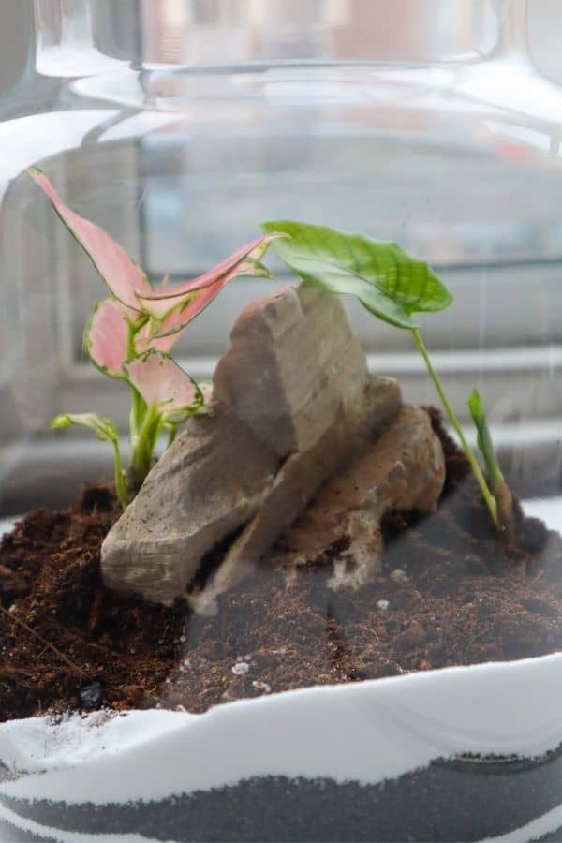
From the image, estimate how long the leaf stem near x=458, y=429 really is. The maximum extent of the leaf stem near x=458, y=429 is roughly 7.3 cm.
Estimate how far the leaf stem near x=458, y=429 lies from the pink variegated leaf near x=202, y=288 in the physical scene. The pink variegated leaf near x=202, y=288 and the leaf stem near x=458, y=429 sit about 10.5 cm from each other.
